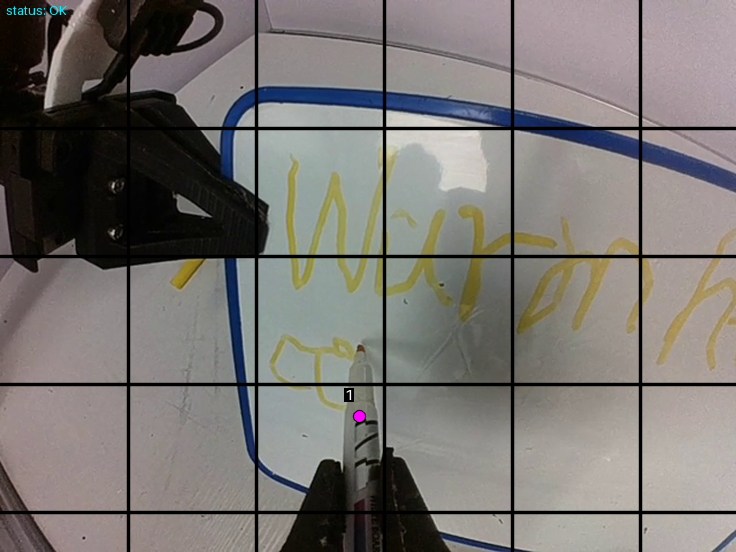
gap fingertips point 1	18 mm
